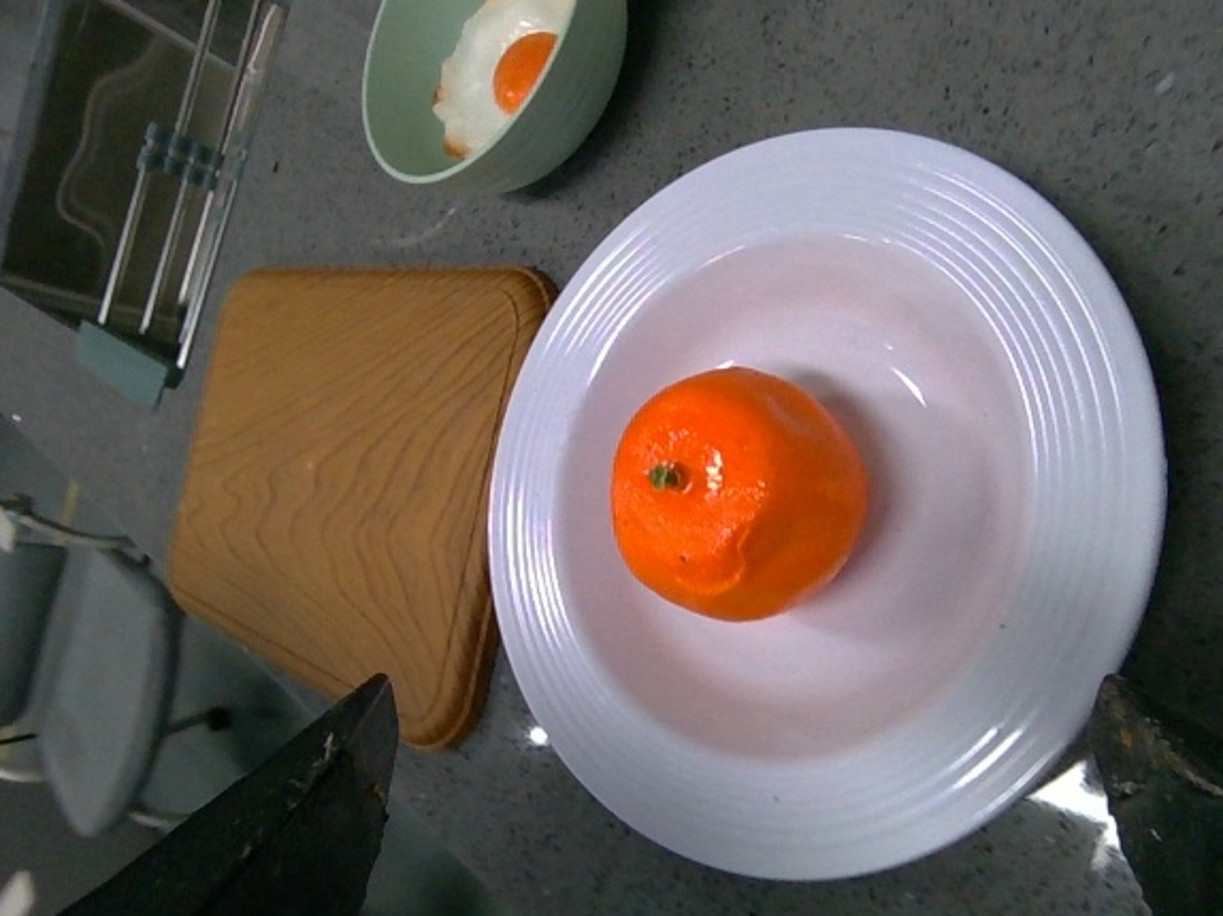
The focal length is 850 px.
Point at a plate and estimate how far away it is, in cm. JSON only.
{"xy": [1040, 329], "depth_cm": 20.8}
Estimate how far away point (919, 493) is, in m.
0.248
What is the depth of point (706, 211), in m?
0.279
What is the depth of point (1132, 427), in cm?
19.1
